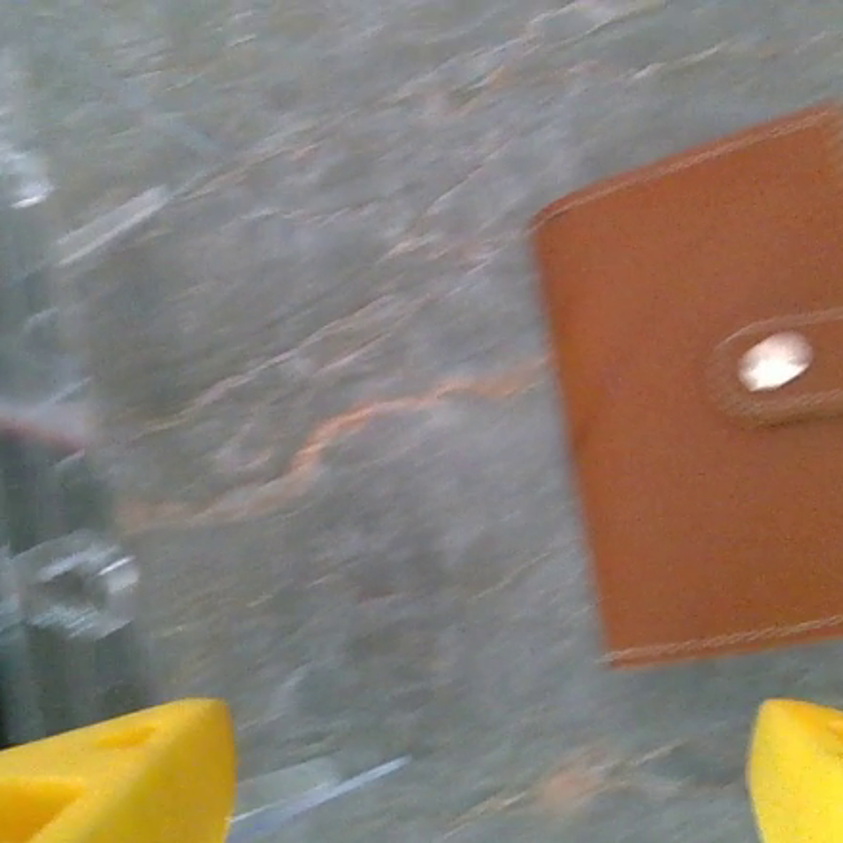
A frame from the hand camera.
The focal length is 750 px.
The arm's lateral step to align the jaws with the brown leather card holder at [763, 382] is 5.2 cm right.
The remaining forward travel before the fingers are even with the brown leather card holder at [763, 382] is 6.8 cm.
In the gripper's frame, the brown leather card holder at [763, 382]'s up/down displacement from the approach line is 2.2 cm up.
